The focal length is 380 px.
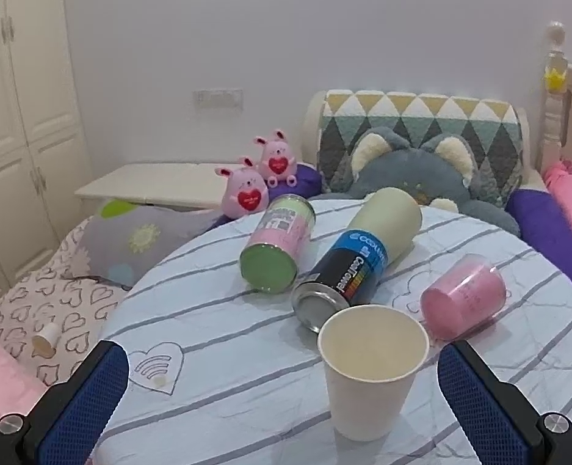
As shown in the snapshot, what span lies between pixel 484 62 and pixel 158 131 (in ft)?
4.71

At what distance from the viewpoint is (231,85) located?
1.44m

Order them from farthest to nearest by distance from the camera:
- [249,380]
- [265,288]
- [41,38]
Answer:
[41,38]
[265,288]
[249,380]

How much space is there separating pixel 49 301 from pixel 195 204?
0.64 m

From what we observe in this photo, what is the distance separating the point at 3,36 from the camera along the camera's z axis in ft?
4.08

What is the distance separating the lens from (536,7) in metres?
0.86

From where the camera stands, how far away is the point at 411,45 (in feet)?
3.64

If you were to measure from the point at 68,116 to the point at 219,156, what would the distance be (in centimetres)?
95.5

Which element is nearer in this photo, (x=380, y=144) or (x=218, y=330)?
(x=218, y=330)

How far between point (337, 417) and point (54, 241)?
79.31 inches

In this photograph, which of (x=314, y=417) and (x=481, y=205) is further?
(x=481, y=205)

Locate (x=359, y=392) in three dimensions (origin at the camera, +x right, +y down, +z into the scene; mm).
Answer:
(45, 96, 210)

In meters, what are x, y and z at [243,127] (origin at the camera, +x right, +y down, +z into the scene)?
(-0.174, -0.436, 1.518)

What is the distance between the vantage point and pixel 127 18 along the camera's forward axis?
1436 mm

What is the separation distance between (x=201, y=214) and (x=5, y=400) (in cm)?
84.4

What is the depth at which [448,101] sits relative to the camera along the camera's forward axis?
110.1 cm

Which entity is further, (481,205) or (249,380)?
(481,205)

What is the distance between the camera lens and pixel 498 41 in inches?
38.66

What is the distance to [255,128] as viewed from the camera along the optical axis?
149.9cm

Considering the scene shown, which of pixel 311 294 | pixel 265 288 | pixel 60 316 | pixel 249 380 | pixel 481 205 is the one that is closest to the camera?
pixel 249 380

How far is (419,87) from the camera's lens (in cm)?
117.7

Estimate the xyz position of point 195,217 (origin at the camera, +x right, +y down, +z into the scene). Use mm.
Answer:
(-299, -51, 1223)

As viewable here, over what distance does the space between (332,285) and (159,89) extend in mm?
1555
